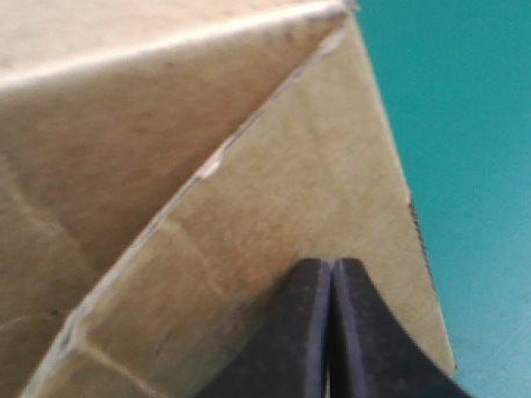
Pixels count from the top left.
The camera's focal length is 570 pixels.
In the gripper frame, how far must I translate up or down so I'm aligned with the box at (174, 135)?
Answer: 0.044 metres up.
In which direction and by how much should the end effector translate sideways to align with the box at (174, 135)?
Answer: 0.024 metres to the left.
